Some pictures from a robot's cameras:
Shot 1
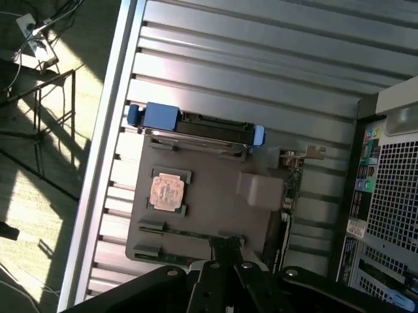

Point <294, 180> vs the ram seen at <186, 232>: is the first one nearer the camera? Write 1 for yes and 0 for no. 1
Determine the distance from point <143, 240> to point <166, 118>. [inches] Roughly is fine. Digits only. 9
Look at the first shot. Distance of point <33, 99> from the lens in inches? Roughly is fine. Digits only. 47
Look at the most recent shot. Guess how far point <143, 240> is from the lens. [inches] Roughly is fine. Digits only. 14
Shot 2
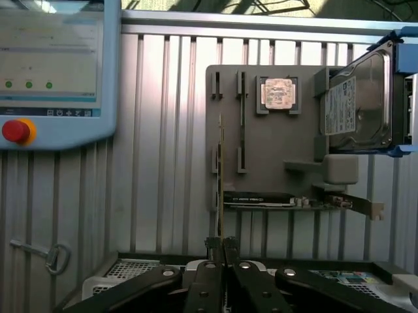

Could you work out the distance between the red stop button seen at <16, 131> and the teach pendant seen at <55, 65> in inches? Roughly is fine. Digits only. 4
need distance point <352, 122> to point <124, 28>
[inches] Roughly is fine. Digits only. 13
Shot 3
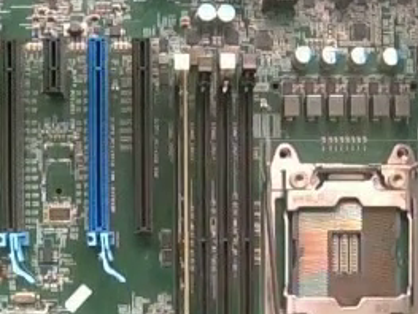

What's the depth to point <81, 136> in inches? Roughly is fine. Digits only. 12
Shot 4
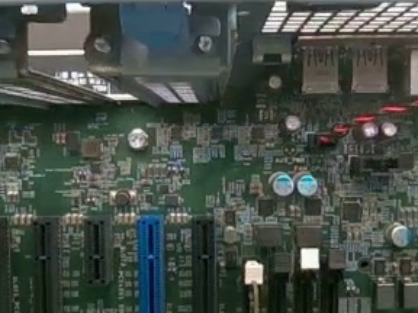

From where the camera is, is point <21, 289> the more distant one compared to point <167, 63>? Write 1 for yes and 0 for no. 1
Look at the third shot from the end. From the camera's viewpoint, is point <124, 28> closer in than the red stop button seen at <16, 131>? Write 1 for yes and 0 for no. 0
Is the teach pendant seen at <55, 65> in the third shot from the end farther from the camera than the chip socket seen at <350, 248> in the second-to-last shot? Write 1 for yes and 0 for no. 1
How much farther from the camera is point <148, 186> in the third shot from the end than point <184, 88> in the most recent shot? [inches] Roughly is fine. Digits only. 9
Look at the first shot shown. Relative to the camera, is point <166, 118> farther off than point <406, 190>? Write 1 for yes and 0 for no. 0
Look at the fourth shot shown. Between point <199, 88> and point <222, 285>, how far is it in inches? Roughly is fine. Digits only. 4
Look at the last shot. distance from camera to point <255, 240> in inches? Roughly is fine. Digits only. 9
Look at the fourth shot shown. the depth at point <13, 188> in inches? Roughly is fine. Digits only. 9
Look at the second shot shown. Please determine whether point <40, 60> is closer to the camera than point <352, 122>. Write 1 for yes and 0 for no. 0
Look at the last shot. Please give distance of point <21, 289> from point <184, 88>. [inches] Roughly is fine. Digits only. 5
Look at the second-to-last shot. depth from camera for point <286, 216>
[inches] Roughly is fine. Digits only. 12
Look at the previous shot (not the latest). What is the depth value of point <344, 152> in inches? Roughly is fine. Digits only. 12
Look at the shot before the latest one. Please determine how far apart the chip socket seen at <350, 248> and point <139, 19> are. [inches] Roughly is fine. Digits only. 6
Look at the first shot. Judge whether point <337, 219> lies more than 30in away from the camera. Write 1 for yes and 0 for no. 0
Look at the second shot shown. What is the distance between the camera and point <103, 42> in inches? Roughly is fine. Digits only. 14
